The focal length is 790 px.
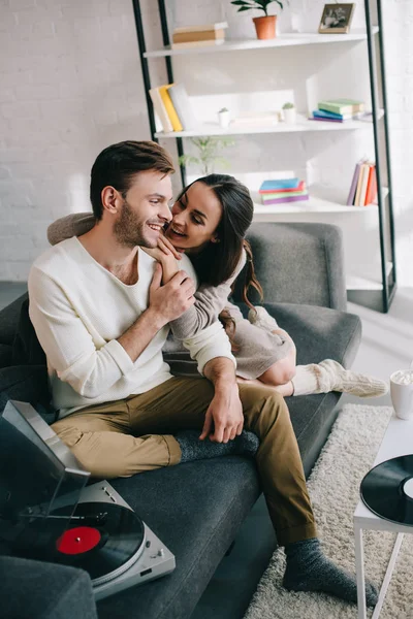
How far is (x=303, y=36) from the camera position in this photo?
3.54 m

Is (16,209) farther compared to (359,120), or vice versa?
(16,209)

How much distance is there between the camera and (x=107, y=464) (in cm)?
187

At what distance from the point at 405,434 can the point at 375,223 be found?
2.20m

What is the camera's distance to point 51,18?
13.4 feet

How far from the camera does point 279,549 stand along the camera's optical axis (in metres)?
2.14

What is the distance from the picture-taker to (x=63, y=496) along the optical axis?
151 centimetres

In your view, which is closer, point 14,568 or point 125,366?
point 14,568

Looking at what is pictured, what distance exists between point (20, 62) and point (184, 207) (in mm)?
2335

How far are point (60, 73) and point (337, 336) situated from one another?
2385mm

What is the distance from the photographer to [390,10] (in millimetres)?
3535

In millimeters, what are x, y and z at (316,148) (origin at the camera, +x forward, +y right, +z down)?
(3912, 546, -803)

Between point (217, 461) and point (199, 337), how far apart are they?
1.27 feet

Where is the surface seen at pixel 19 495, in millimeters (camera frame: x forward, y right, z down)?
(1574, -375, 373)

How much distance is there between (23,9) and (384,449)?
3255mm

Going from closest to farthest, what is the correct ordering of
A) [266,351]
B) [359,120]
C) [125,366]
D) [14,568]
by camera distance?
[14,568] < [125,366] < [266,351] < [359,120]

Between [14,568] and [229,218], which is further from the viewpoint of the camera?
[229,218]

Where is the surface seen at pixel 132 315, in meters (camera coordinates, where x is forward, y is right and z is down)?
(2.10, -0.20, 0.02)

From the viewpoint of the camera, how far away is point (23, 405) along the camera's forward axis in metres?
1.68

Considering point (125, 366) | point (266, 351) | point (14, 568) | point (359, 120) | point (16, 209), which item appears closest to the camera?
point (14, 568)

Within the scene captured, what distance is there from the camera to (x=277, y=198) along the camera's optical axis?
3.86 metres

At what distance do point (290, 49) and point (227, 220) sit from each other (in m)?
1.78

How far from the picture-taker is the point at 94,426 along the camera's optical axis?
1.99 m
